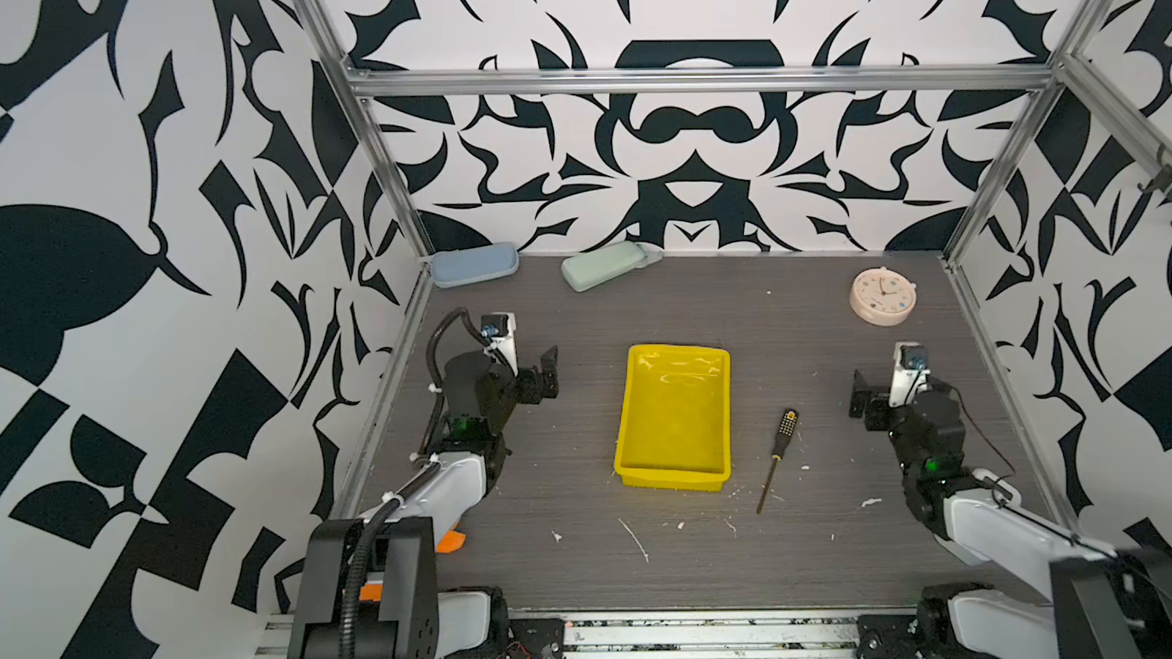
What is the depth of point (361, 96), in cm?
96.4
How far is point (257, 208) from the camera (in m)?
0.768
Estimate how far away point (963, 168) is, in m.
1.120
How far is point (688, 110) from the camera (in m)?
1.025
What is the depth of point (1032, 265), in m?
1.023
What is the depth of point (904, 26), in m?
0.906
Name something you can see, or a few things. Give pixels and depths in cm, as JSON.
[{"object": "pink round clock", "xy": [884, 296], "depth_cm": 112.9}]
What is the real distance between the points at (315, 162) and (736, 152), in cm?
73.4
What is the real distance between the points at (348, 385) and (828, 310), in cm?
91.1
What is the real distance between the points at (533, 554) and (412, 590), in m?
0.437
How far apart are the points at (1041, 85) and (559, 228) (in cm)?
94.6
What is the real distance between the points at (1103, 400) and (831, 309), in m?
0.463
